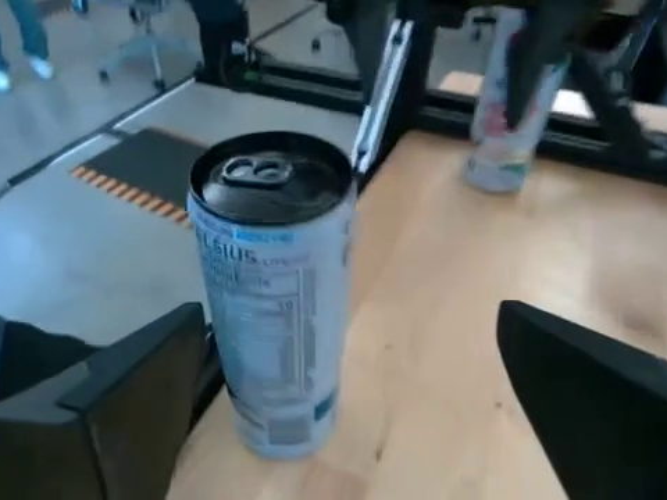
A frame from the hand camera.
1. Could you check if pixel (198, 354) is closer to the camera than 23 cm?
yes
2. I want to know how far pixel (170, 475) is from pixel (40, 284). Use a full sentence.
The distance from pixel (170, 475) to pixel (40, 284) is 158.4 cm.
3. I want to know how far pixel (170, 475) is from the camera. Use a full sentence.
Pixel (170, 475) has a depth from the camera of 8.6 cm.
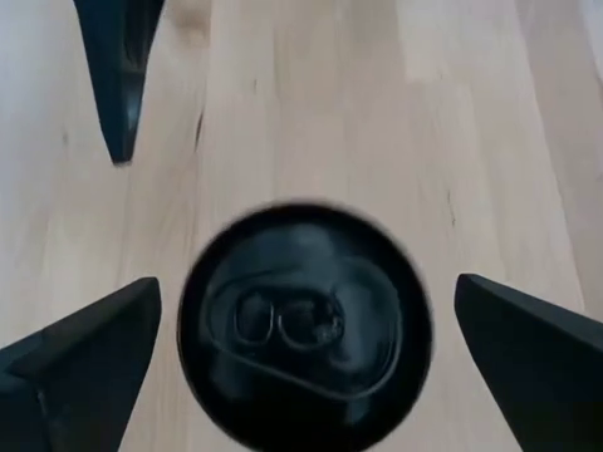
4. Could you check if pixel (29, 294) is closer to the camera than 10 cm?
no
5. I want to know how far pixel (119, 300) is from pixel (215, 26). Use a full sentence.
The distance from pixel (119, 300) to pixel (215, 26) is 26.0 cm.
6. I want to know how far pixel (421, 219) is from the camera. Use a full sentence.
Pixel (421, 219) has a depth from the camera of 25.8 cm.
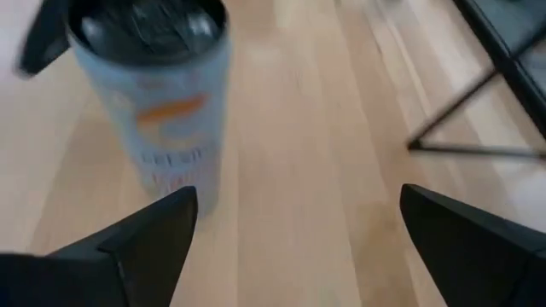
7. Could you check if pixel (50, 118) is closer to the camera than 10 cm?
no
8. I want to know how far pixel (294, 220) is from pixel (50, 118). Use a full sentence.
The distance from pixel (294, 220) to pixel (50, 118) is 22.3 cm.
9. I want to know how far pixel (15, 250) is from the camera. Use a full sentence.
Pixel (15, 250) has a depth from the camera of 18.1 cm.
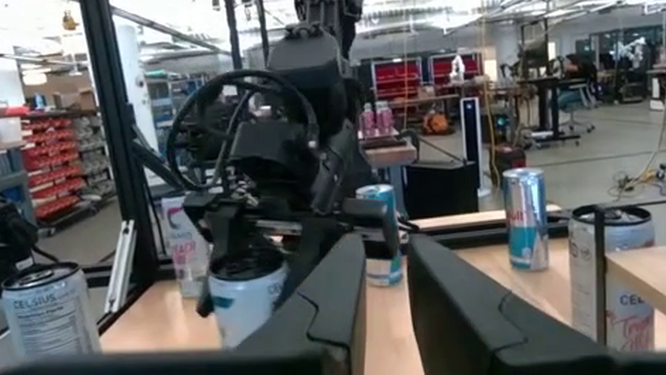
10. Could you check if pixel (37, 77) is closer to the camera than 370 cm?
no
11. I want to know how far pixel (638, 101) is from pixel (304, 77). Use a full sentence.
The distance from pixel (638, 101) to pixel (304, 77) is 598.8 cm.
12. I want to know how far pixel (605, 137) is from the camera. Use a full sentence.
Pixel (605, 137) has a depth from the camera of 480.2 cm.
